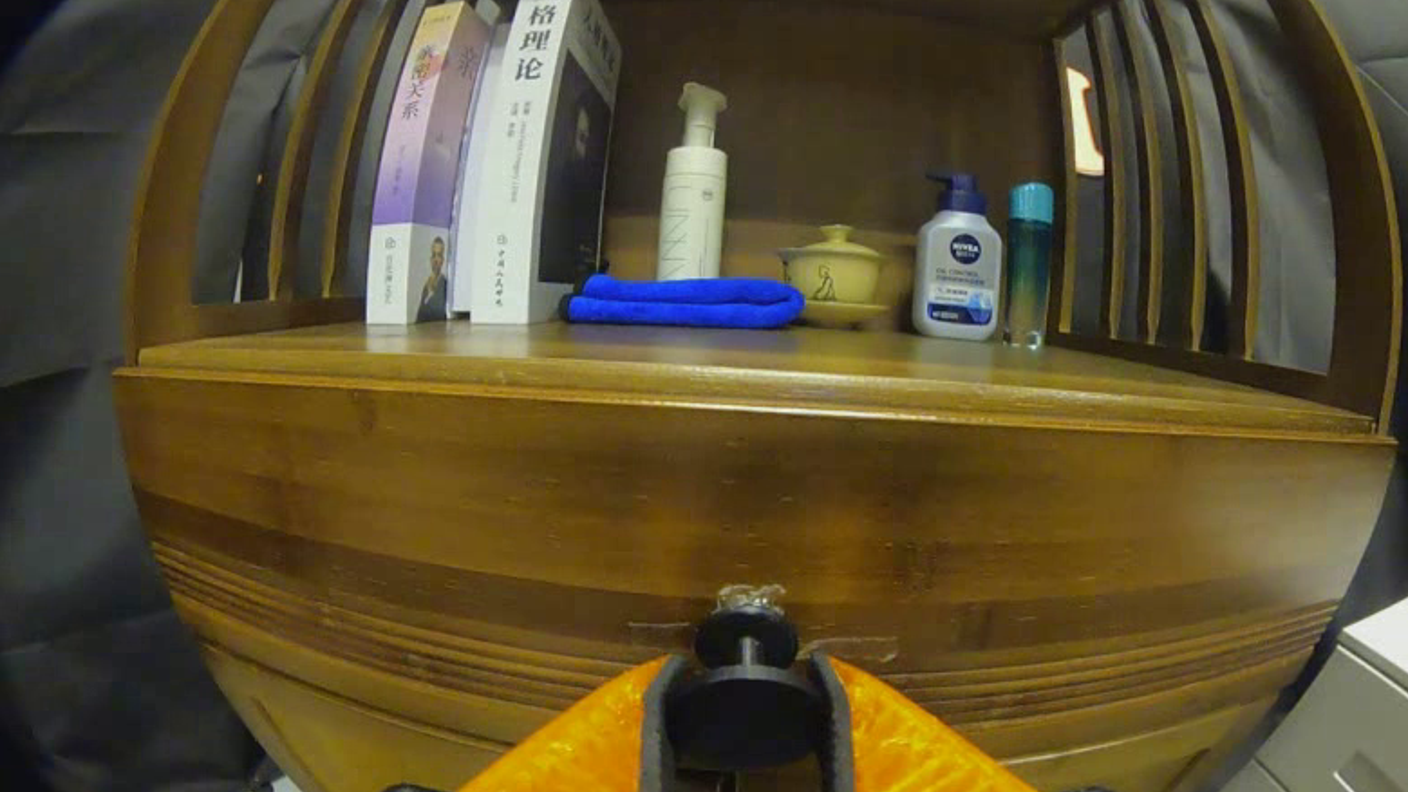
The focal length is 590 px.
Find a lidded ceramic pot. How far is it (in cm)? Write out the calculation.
Pixel: (830, 273)
Endpoints: (785, 277), (881, 274)
Apparent size = √((881 - 785)² + (277 - 274)²) = 96 px
True size ≈ 6.7 cm
Distance from the camera = focal length · true size / apparent size = 590 · 6.7 / 96 = 41.2 cm
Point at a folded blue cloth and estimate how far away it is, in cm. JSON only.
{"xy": [684, 299], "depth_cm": 32.8}
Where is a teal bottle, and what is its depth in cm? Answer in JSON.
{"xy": [1029, 263], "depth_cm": 39.7}
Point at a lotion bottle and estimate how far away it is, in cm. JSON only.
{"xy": [958, 263], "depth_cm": 38.7}
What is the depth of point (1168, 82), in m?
0.258
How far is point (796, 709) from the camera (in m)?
0.116
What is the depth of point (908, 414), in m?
0.141
